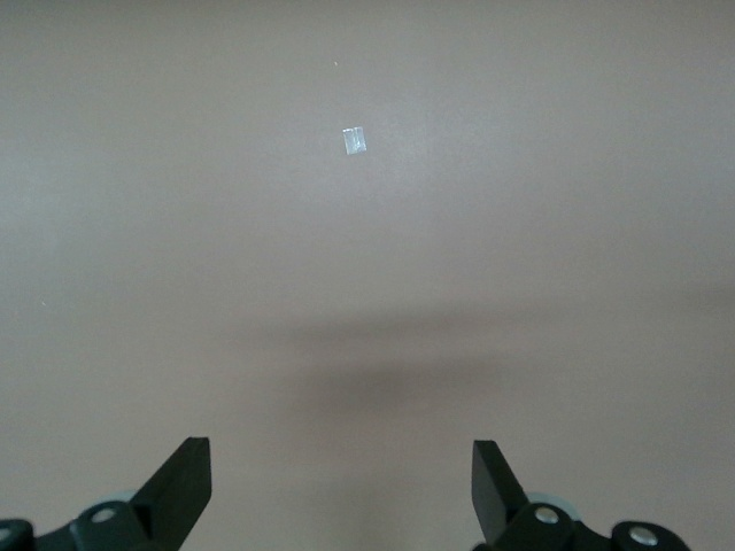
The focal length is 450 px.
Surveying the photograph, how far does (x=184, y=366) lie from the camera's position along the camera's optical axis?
2.002ft

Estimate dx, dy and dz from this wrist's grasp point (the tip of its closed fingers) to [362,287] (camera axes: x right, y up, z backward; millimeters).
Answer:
(-1, 53, -410)

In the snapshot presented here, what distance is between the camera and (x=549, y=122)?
52.6cm

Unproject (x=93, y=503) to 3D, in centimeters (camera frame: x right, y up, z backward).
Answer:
(-41.2, -33.1, -65.5)

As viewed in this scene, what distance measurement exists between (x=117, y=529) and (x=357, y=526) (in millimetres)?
609

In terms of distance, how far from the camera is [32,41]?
55.2 centimetres

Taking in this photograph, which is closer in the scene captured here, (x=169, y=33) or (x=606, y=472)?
(x=169, y=33)

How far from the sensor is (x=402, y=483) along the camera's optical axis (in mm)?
616

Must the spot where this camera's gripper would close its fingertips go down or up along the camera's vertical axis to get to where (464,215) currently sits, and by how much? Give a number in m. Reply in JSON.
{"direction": "up", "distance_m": 0.143}

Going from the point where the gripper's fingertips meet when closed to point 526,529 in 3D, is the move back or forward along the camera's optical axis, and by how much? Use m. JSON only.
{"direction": "back", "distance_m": 0.064}

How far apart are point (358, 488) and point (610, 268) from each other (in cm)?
44.6

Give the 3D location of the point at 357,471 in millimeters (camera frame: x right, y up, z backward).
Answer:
(-19, -266, -618)

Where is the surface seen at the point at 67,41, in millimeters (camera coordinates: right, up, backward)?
(-378, 297, -549)

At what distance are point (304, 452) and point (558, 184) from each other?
48.6cm

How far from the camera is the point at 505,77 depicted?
52.1cm

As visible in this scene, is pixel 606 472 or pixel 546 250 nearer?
pixel 546 250

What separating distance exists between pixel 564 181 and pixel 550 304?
152 mm

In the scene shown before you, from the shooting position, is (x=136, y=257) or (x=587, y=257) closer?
(x=587, y=257)

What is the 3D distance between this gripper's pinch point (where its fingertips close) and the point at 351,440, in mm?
474

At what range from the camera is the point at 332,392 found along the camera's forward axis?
1.971 ft

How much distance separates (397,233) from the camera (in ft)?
1.838

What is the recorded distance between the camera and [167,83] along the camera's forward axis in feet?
1.802

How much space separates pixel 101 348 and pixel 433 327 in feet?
1.505

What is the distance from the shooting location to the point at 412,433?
0.603m

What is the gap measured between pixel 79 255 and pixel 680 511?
2.883 ft
